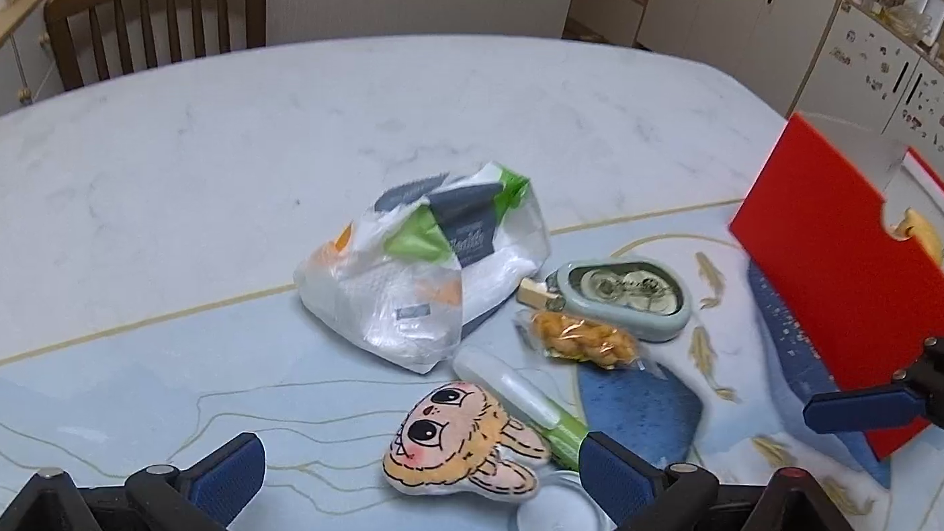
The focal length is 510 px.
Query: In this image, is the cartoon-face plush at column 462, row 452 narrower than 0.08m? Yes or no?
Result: Yes.
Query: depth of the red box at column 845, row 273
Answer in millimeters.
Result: 227mm.
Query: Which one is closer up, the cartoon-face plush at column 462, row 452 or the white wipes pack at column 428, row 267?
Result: The cartoon-face plush.
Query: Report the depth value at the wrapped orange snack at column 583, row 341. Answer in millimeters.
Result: 223mm.
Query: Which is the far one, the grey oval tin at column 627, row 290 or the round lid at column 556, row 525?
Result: The grey oval tin.
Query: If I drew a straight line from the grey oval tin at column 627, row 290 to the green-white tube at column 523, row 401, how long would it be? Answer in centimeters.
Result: 9.6cm.
